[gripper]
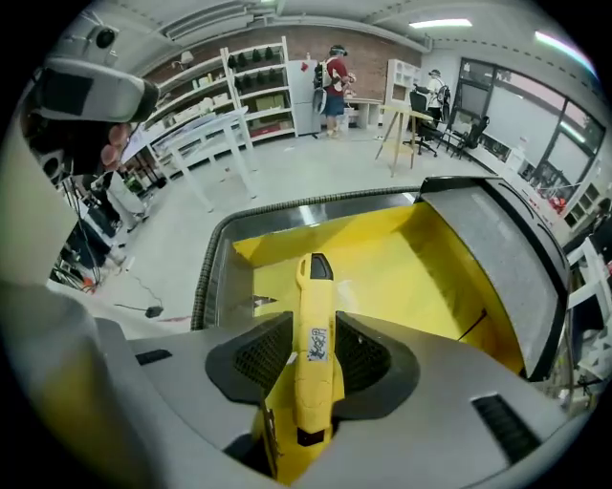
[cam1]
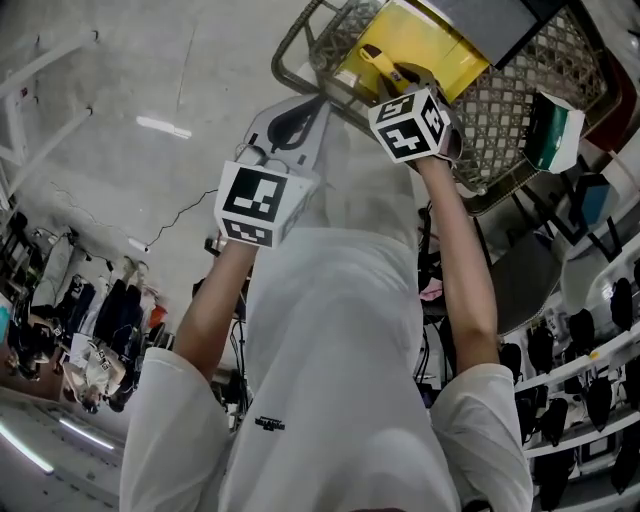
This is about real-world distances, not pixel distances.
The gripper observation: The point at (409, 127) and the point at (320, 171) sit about 3.13 metres from each other.
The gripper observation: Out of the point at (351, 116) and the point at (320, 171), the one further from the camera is the point at (351, 116).
